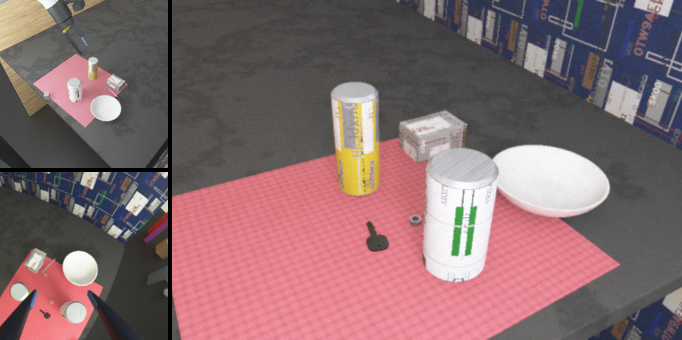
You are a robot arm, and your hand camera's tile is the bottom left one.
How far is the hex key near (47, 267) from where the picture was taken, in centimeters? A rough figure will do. Relative to the camera, the hex key near (47, 267) sits at a depth of 44cm.
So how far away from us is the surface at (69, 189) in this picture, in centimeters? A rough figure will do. From where the picture was taken, the surface at (69, 189) is about 54cm away.
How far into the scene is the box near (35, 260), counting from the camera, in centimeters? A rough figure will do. The range from the camera to the box near (35, 260) is 39cm.
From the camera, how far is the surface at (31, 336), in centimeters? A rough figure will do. The distance between the lens and the surface at (31, 336) is 31cm.
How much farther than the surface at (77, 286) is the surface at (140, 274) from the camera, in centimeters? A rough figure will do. The depth of the surface at (140, 274) exceeds that of the surface at (77, 286) by 126cm.
